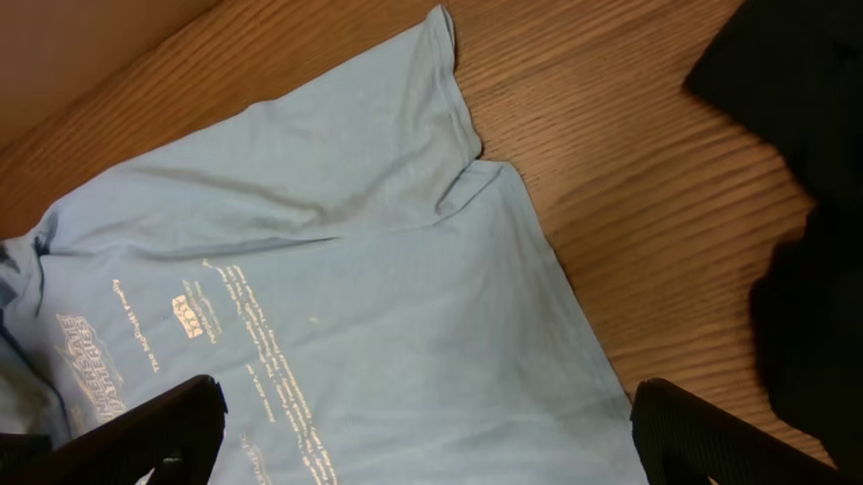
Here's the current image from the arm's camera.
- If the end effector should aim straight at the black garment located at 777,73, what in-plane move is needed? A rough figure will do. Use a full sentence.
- In the plane at right angles to the fingers, the tool must move to align with the black garment located at 777,73 by 21cm to the right and 5cm up.
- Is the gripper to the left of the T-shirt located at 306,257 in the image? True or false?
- False.
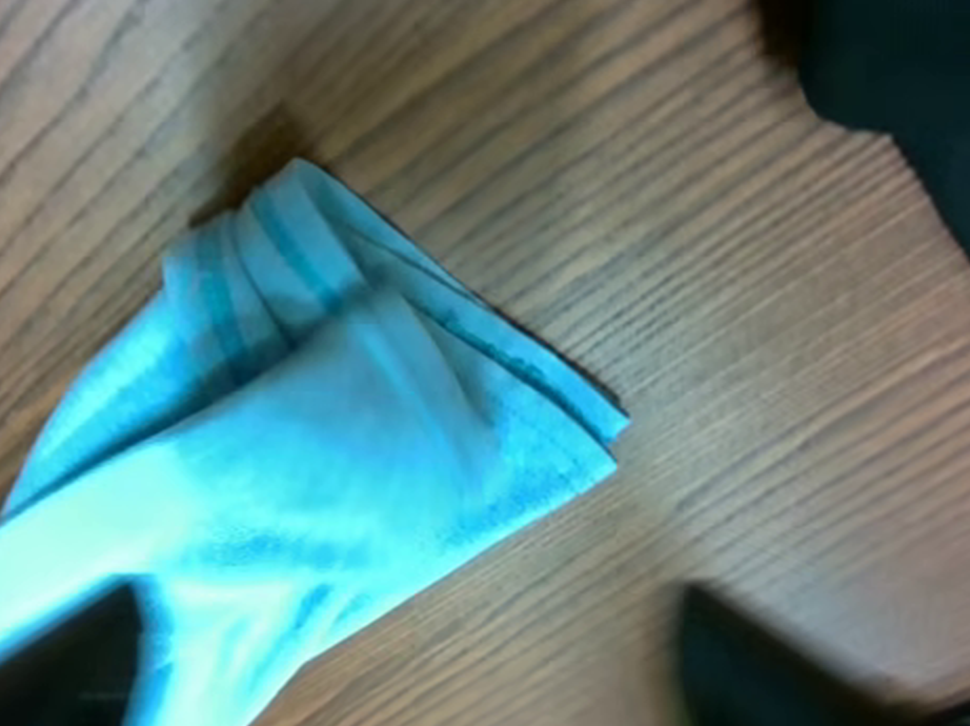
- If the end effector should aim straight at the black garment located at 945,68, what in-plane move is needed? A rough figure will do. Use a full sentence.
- In the plane at right angles to the fingers, the tool must move to align with the black garment located at 945,68 by 11cm to the right and 7cm up.
